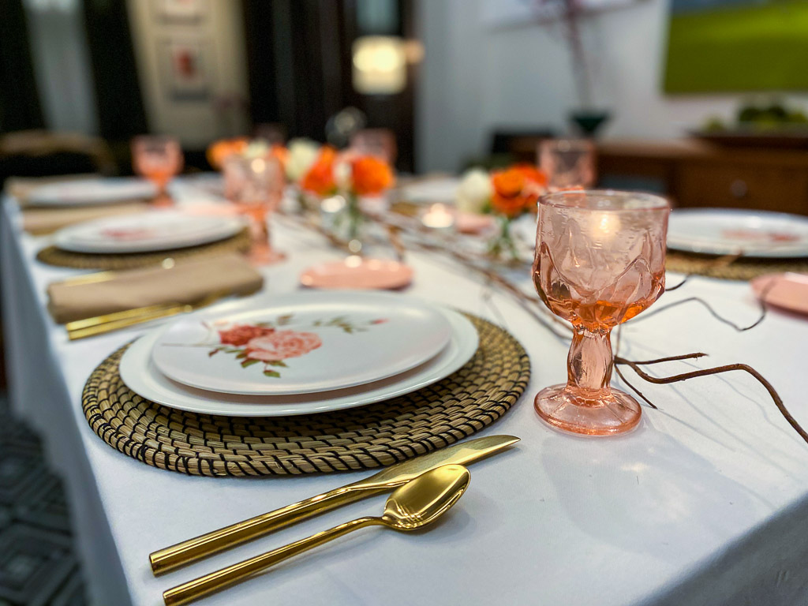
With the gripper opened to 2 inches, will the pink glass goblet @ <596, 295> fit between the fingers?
No
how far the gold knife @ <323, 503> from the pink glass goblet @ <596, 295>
About 9.3 inches
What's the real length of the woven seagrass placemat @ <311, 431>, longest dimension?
About 11.6 inches
